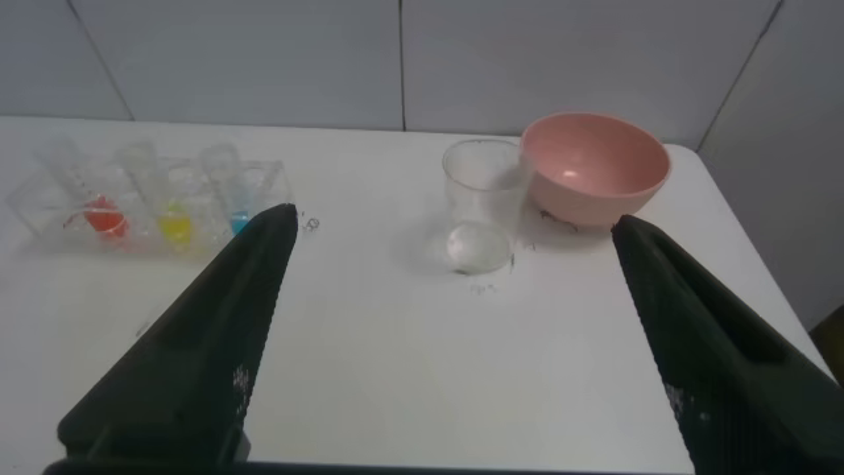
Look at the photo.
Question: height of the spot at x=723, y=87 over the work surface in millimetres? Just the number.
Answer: 79

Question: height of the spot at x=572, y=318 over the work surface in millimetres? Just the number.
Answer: 0

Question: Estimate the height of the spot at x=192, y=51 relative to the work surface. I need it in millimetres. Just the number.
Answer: 105

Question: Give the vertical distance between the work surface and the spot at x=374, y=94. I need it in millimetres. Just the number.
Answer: 53

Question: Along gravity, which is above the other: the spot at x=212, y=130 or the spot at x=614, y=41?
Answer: spot at x=614, y=41

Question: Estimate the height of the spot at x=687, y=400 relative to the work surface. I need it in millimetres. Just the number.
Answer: 243

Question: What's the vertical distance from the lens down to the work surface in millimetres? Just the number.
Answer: 329

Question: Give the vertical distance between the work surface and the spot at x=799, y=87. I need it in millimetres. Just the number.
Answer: 84

